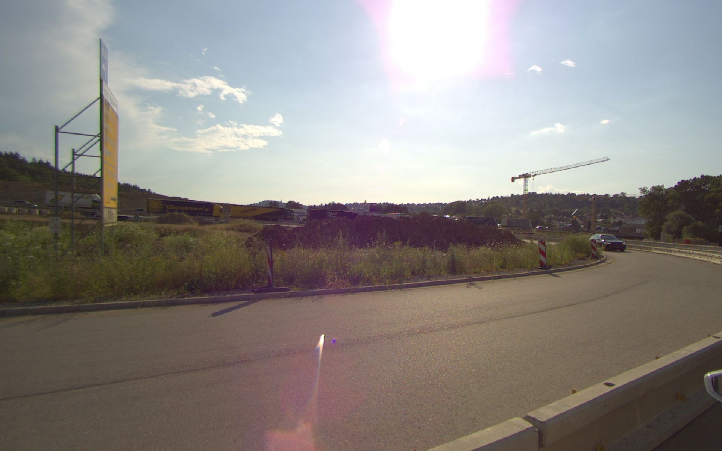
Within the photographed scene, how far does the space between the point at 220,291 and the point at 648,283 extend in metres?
12.4

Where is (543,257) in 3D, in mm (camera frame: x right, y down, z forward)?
(7914, 1225, 16248)

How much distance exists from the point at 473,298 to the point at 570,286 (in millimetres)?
4065

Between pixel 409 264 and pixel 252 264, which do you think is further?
pixel 409 264

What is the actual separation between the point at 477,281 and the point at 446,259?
292 centimetres

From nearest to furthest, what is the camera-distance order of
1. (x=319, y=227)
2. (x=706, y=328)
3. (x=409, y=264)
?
(x=706, y=328), (x=409, y=264), (x=319, y=227)

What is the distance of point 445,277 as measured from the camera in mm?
11635

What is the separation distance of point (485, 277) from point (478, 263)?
375 cm

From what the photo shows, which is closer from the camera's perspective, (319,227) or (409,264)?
(409,264)

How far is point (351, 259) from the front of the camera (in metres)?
10.7

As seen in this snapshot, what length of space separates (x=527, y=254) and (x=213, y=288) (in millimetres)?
14943

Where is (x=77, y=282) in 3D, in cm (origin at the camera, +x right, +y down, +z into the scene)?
(-639, 117, 825)

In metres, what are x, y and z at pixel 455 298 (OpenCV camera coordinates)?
(2.10, 1.55, 8.46)

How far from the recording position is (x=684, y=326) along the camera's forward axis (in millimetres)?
6128

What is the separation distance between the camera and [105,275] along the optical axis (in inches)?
331

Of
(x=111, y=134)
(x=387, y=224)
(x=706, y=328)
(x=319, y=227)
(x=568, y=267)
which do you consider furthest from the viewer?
(x=387, y=224)

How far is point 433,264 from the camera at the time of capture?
13366 mm

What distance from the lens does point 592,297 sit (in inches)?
348

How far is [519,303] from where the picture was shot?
8003 millimetres

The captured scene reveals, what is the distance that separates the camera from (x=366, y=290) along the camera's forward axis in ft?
30.8

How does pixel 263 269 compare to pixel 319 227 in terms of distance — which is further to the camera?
pixel 319 227

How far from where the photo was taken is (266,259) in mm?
8735

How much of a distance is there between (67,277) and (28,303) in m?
0.94
